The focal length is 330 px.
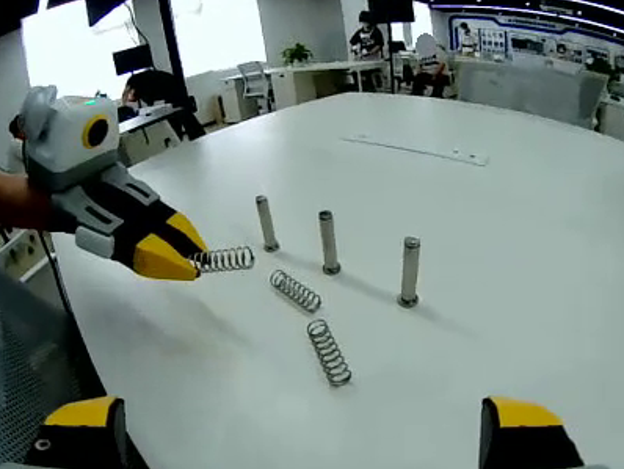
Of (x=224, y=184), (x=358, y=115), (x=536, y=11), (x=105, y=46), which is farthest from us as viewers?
(x=536, y=11)

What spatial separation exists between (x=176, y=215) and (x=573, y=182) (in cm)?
56.4

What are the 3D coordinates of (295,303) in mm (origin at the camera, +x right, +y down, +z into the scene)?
(-14, 57, 271)

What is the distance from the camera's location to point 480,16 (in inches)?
198.16

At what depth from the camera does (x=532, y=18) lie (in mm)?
4335

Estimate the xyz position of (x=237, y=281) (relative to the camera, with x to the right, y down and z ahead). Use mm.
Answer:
(-70, 44, 305)

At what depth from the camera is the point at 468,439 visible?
14.9 cm

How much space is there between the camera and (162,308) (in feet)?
0.925

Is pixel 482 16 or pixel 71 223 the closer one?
pixel 71 223

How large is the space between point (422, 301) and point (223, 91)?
16.304 feet

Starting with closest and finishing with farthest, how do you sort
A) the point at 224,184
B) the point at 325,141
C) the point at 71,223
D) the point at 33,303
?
the point at 71,223 → the point at 33,303 → the point at 224,184 → the point at 325,141

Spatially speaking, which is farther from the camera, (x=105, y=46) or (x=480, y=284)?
(x=105, y=46)

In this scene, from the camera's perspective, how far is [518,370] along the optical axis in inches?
7.08

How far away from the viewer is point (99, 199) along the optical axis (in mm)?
235

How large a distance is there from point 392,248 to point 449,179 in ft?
0.650

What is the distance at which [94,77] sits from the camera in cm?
330.9

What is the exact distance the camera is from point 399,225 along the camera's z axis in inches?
14.09

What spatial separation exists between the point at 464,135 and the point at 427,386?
0.599 m

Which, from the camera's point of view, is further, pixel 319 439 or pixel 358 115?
pixel 358 115

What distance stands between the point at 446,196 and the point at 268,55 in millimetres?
5381

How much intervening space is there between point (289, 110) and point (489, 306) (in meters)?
0.971

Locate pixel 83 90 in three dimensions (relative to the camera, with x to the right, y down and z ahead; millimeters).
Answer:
(-2949, -1927, 3262)

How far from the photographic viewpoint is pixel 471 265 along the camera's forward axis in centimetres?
28.2
